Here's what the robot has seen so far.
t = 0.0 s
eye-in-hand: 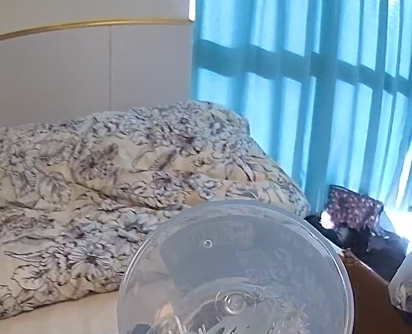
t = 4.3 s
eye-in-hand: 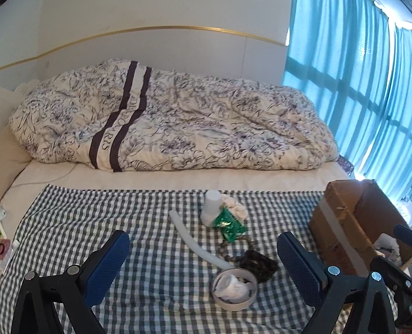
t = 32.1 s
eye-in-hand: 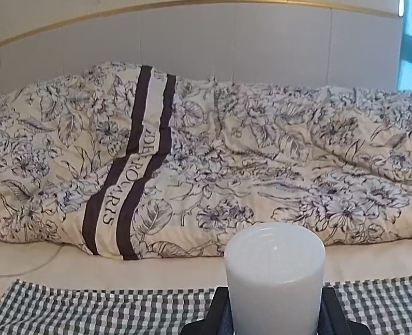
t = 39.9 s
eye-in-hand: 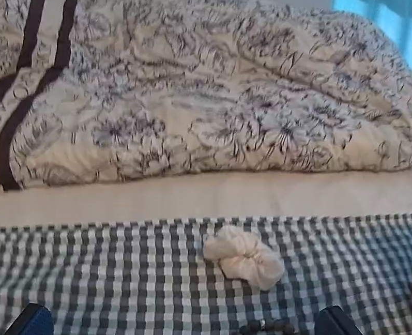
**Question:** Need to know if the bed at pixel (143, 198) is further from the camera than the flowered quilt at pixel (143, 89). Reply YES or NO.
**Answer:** NO

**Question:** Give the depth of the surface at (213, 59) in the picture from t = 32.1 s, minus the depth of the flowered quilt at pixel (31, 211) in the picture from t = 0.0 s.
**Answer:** 21.7 in

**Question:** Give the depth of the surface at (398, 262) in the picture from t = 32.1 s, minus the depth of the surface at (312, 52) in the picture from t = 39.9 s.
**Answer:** -5.7 in

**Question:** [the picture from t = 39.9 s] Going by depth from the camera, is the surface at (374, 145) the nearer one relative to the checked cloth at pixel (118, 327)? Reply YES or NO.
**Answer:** NO

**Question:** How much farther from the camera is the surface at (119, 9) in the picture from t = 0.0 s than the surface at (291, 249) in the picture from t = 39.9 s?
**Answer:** 32.0 in

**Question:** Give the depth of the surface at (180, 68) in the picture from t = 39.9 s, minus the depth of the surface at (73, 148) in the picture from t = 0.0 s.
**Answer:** -6.0 in

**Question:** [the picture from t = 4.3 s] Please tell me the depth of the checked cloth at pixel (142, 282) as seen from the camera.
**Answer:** 10.6 in

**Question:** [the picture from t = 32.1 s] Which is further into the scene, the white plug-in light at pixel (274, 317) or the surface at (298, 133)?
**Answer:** the surface at (298, 133)

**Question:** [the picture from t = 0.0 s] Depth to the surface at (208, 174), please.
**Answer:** 30.9 in

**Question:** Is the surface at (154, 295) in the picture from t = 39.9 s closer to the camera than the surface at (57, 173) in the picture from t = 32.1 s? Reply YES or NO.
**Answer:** YES

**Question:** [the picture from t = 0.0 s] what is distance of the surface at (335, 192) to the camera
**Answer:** 78.8 in

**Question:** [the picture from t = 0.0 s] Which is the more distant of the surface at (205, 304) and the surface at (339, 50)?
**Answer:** the surface at (339, 50)

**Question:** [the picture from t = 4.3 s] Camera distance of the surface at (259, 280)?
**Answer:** 11.5 in

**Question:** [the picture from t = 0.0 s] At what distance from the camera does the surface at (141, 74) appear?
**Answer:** 51.0 in

